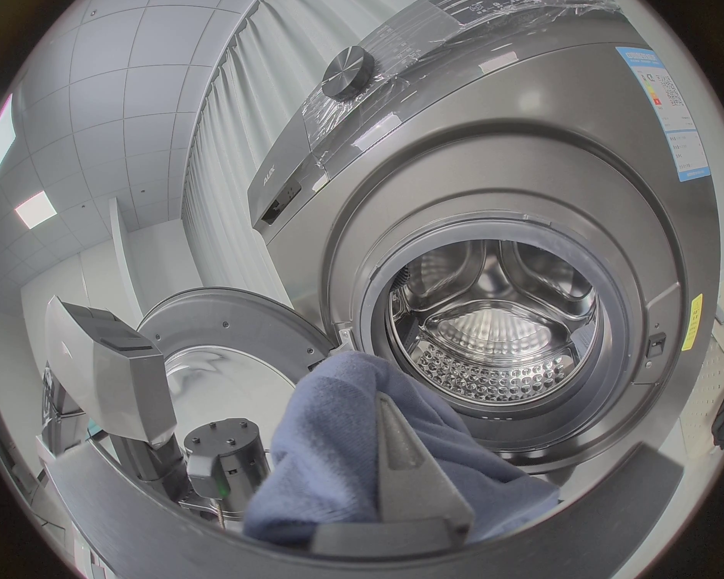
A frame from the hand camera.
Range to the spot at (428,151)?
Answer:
0.144 m.
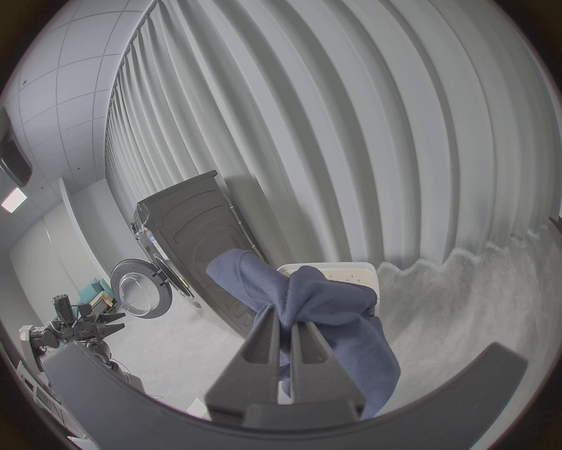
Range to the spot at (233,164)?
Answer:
0.815 m.
